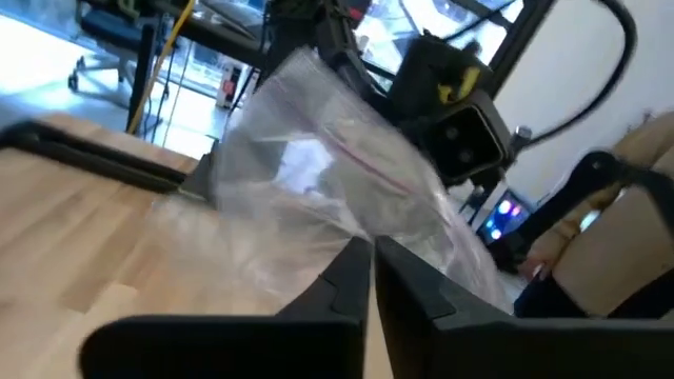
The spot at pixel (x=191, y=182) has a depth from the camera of 671 mm.
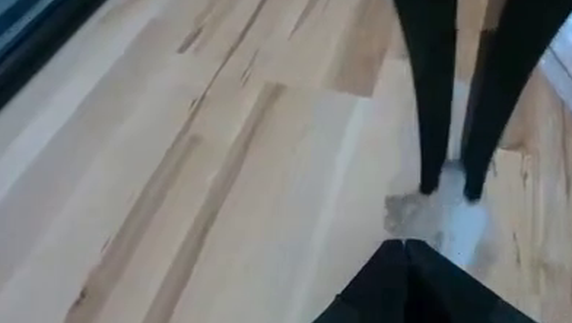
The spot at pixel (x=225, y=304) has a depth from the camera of 285 mm.
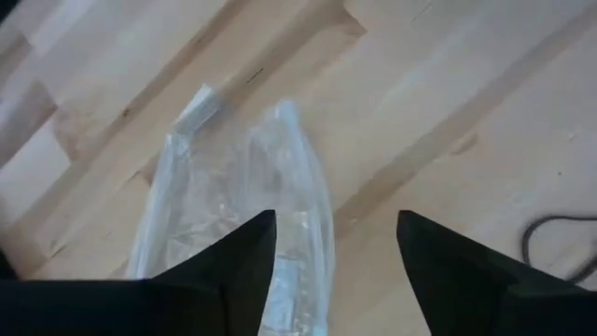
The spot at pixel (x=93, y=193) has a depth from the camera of 225 mm.
